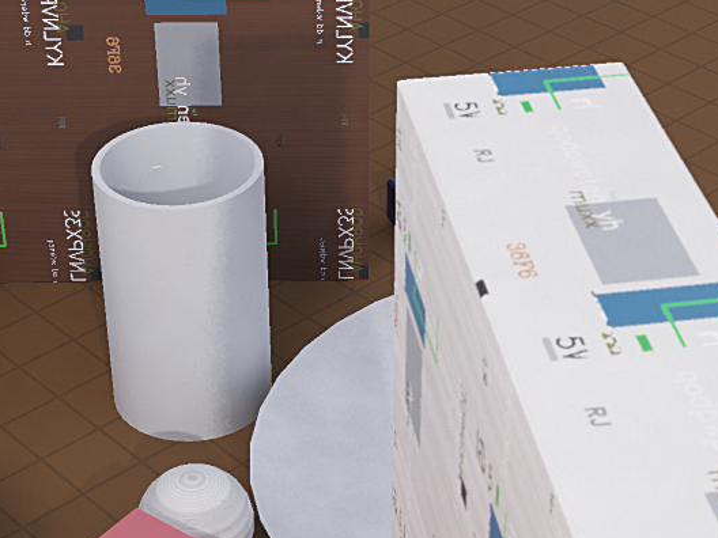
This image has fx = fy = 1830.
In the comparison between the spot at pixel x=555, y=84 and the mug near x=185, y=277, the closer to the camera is the spot at pixel x=555, y=84.
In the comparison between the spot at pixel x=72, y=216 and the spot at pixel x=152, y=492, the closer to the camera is the spot at pixel x=152, y=492.
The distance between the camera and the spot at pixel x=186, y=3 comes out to 75.4 centimeters.
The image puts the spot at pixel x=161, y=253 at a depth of 68.7 centimeters.
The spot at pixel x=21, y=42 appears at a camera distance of 76.3 centimeters.
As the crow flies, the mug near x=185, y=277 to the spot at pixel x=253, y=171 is 4.8 centimeters.
